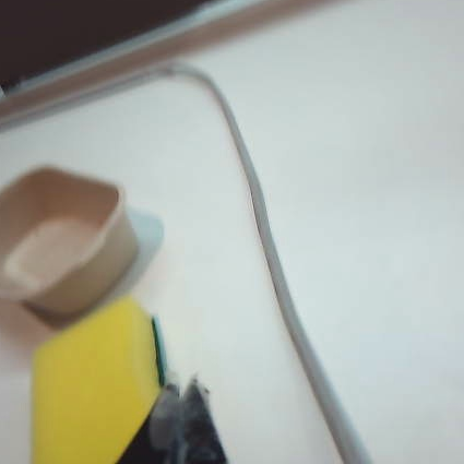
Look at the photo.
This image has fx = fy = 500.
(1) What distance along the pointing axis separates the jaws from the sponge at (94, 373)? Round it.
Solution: 0.11 meters.
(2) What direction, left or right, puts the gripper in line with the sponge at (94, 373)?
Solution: Left.
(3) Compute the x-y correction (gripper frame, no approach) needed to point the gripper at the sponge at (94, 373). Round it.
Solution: 0.06 meters left and 0.13 meters down.
